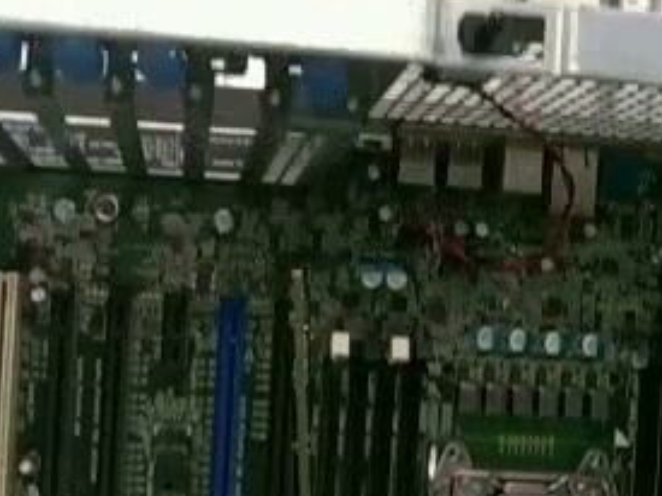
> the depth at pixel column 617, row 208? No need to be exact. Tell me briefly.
The depth at pixel column 617, row 208 is 38 centimetres.
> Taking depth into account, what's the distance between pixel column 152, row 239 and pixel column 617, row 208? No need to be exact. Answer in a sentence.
Pixel column 617, row 208 lies at a distance from pixel column 152, row 239 of about 18 centimetres.
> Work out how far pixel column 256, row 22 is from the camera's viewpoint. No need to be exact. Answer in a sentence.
The distance between the lens and pixel column 256, row 22 is 21 centimetres.
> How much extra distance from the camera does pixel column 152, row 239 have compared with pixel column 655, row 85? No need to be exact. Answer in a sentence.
From the camera, pixel column 152, row 239 is more distant than pixel column 655, row 85 by 13 centimetres.
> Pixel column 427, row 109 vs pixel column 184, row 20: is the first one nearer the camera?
no
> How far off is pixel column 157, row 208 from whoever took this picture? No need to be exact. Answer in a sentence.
Seen from the camera, pixel column 157, row 208 lies at a depth of 35 centimetres.
